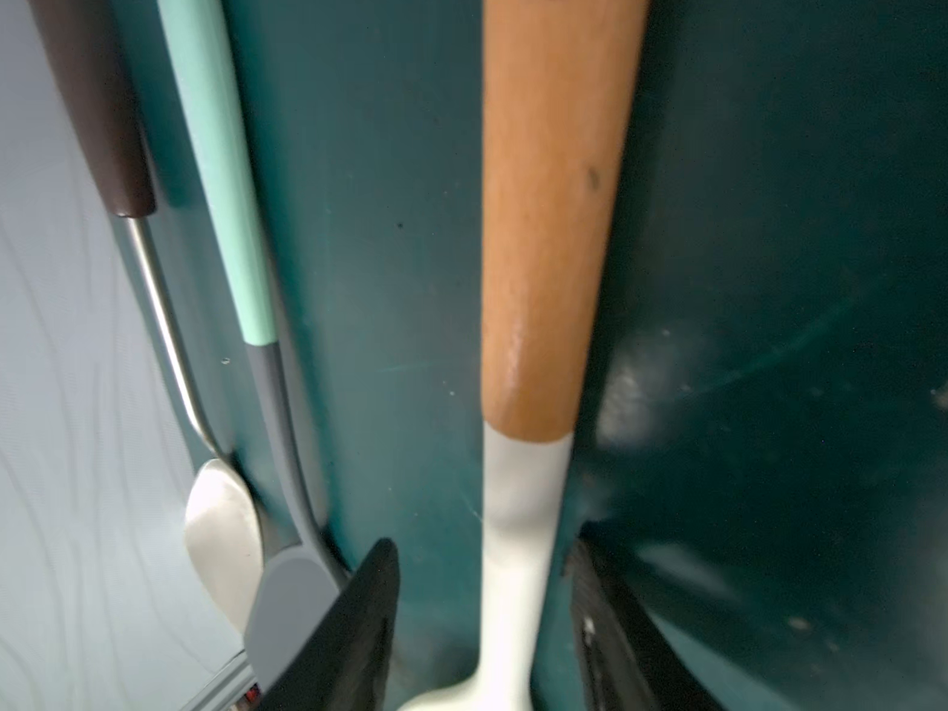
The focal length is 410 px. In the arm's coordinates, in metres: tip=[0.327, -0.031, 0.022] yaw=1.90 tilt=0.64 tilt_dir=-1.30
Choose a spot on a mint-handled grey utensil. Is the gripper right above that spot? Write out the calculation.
Mint-handled grey utensil: at (202, 74)
Where the gripper would land: (486, 562)
Error right in the image ~ -0.096 m
Error up in the image ~ 0.099 m
Image right, in the arm's axes = (cos(yaw), sin(yaw)) = (cos(1.90), sin(1.90)) = (-0.323, 0.946)
Image up, in the arm's axes = (-sin(yaw), cos(yaw)) = (-0.946, -0.323)
Move = error right * image right + error up * image up = -0.096 * (-0.323, 0.946) + 0.099 * (-0.946, -0.323) = (-0.063, -0.123) m
Target = tip + move = (0.327, -0.031) + (-0.063, -0.123) = (0.264, -0.154) m
Distance to move = sqrt((-0.063)**2 + (-0.123)**2) = 0.138 m
Lined up (within 0.02 m)? 0.138 >= 0.02, so no
